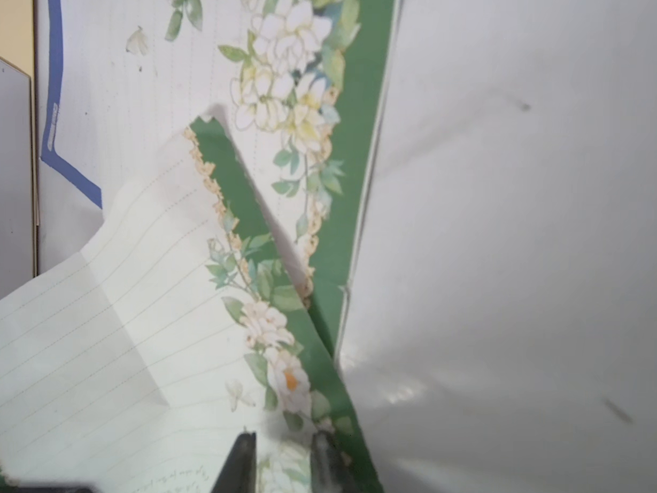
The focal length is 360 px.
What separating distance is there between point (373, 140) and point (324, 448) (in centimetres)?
6.9

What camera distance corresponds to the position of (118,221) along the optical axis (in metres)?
0.120

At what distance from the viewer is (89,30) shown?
14.1cm

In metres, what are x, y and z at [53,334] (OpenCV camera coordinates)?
(-0.101, 0.030, 0.119)

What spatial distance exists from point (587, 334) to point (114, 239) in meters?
0.133

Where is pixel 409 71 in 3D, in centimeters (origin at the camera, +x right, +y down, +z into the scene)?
(1.5, -3.1, 7.2)

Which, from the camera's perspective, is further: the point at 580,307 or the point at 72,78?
the point at 72,78

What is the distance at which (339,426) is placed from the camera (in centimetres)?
9.0

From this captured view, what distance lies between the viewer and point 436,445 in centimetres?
7.8

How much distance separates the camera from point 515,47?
0.204 feet

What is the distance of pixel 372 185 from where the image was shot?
0.259ft

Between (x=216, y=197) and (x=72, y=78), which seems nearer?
(x=216, y=197)

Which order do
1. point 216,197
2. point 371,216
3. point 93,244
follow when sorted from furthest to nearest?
point 93,244 > point 216,197 > point 371,216

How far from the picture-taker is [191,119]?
108mm

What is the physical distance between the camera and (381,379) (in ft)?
0.275

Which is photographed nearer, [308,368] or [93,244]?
[308,368]

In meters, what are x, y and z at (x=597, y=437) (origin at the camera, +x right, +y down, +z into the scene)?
(0.043, 0.029, 0.063)

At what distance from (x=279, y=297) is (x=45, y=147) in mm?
186

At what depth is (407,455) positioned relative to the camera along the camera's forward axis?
0.082 m

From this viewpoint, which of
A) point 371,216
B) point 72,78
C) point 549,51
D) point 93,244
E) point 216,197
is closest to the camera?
point 549,51

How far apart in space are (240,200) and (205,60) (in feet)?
0.134

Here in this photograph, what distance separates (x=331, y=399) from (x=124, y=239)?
87 mm

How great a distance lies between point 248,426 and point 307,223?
63mm
